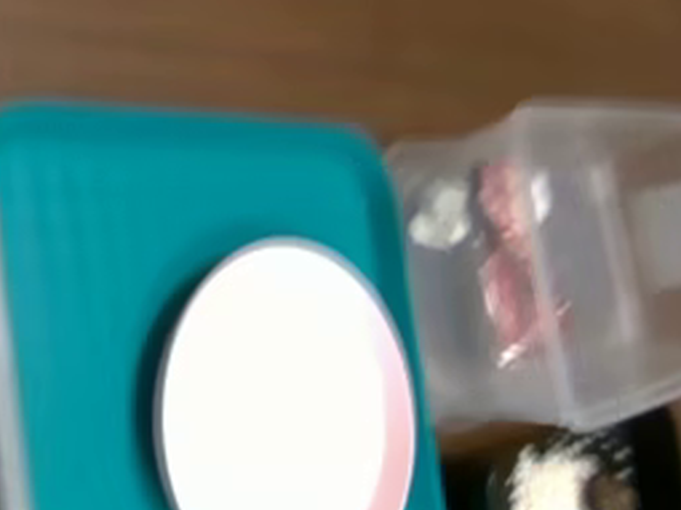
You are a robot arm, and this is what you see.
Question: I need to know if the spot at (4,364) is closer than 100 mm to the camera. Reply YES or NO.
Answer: NO.

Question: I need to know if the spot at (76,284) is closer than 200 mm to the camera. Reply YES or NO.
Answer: NO.

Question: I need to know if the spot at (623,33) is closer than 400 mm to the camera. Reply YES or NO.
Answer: NO.

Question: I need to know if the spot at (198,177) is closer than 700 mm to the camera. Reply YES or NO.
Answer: YES.

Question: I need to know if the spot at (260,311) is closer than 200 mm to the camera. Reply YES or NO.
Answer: NO.

